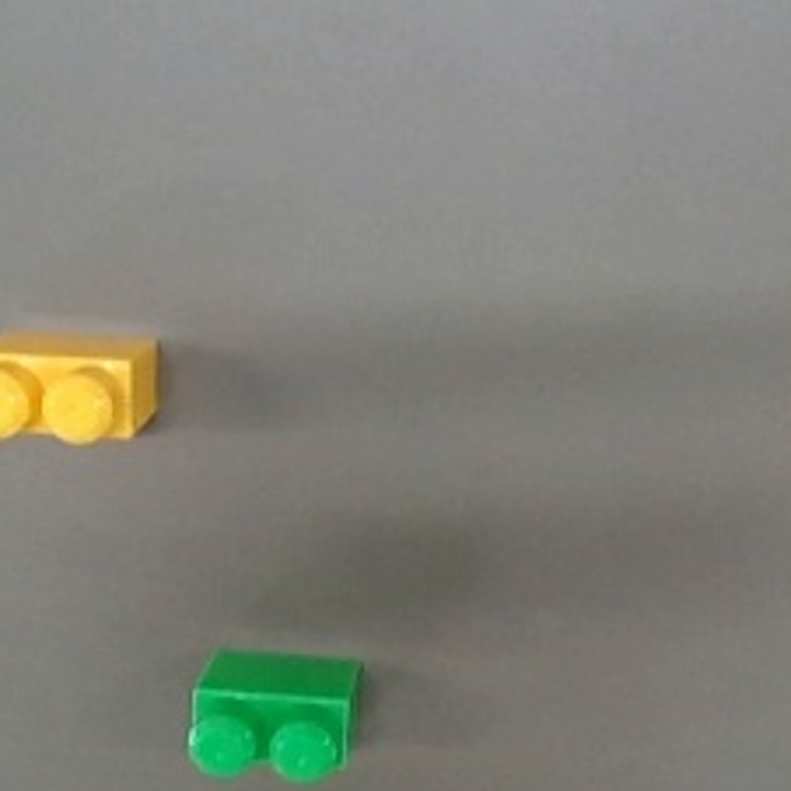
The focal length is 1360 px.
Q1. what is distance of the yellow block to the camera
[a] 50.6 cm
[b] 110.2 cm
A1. [a]

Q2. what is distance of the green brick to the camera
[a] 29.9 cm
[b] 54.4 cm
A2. [b]

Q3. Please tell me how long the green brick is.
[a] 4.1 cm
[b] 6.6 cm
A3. [b]

